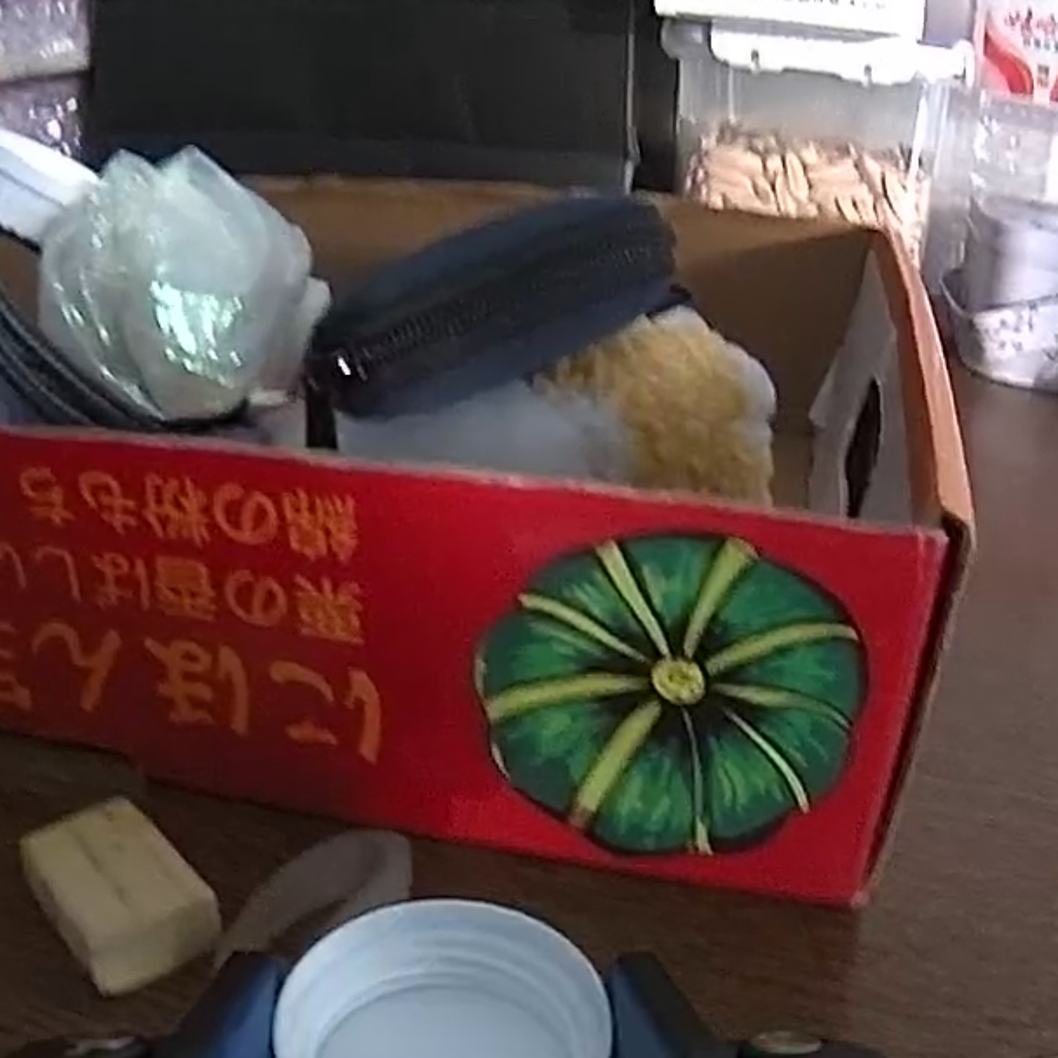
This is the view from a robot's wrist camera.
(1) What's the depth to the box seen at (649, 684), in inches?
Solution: It's 7.7 in away.
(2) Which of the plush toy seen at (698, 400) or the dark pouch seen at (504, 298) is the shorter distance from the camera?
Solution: The dark pouch.
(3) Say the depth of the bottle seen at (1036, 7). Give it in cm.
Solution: It's roughly 45.8 cm from the lens.
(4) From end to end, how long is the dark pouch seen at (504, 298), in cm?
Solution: I make the dark pouch seen at (504, 298) about 6.9 cm.
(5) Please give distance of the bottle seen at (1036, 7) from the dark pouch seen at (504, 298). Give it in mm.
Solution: Somewhere around 407 mm.
